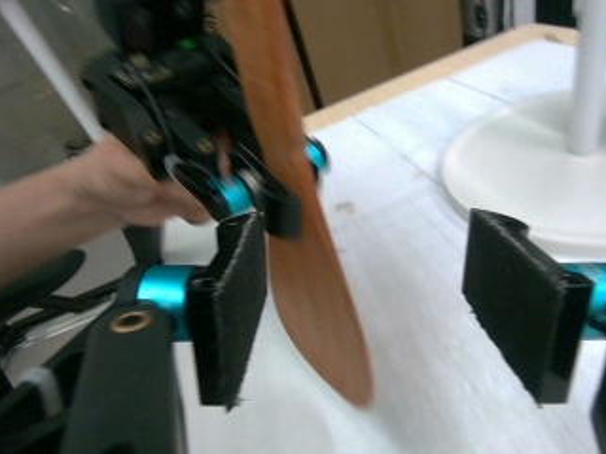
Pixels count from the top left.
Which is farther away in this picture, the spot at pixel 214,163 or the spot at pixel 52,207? spot at pixel 52,207
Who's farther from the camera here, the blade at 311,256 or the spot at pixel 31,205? spot at pixel 31,205
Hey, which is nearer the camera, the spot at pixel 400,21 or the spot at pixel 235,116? spot at pixel 235,116
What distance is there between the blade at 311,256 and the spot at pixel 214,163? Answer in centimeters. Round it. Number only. 5
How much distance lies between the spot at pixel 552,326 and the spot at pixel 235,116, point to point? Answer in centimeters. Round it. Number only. 17
